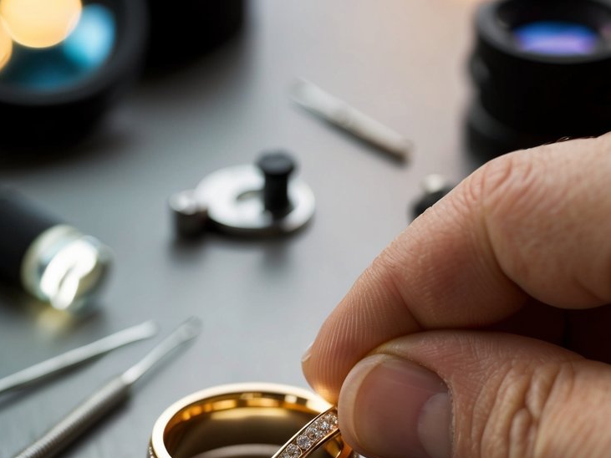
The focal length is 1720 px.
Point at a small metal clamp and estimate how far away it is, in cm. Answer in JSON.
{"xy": [246, 201], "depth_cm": 26.4}
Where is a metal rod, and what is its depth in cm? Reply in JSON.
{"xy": [58, 437], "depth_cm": 21.2}
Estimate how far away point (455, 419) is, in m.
0.190
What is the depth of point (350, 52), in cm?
30.7
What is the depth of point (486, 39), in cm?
26.3
